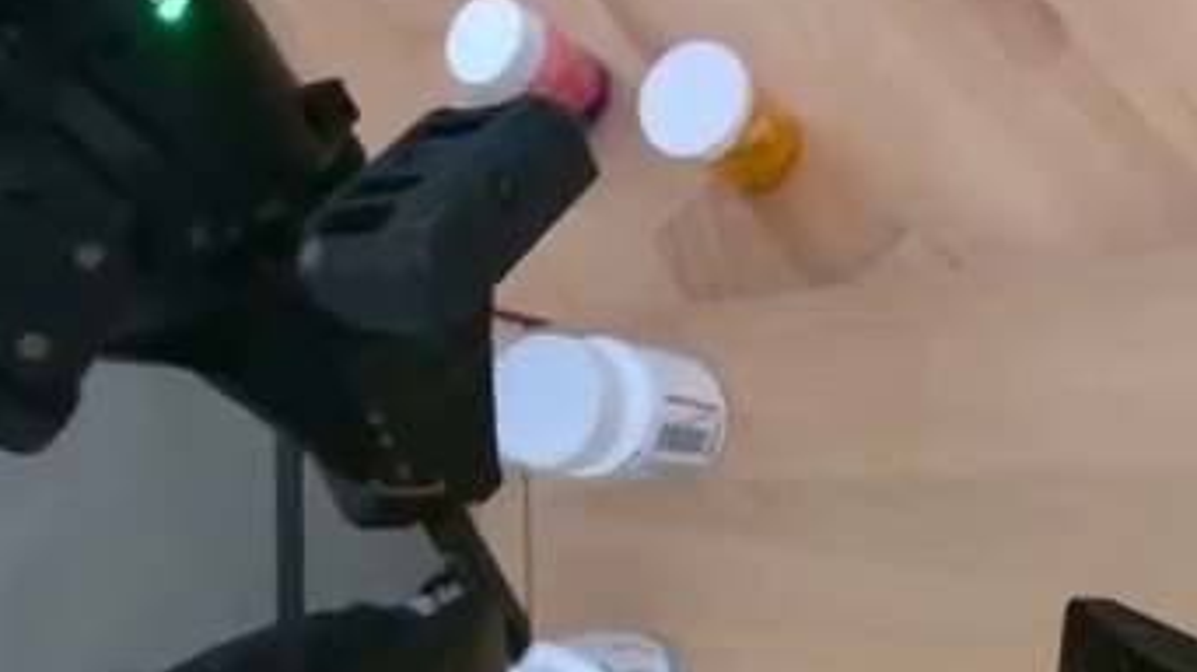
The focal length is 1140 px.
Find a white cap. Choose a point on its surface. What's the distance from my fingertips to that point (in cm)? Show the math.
Where the fingertips would meet: pixel (798, 640), depth ≈ 10.9 cm
White cap: pixel (701, 92), depth ≈ 42.8 cm
Ahead = object depth - fingertip depth = 42.8 - 10.9 = 31.9 cm
Right of the fingertips ≈ -0.5 cm
Down from the fingertips ≈ -15.2 cm
Straight-line distance = √(ahead² + right² + down²) = √(31.9² + (-0.5)² + (-15.2)²) = 35.3 cm
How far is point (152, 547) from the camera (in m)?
1.856
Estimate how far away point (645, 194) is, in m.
0.513
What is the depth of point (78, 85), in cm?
21.4
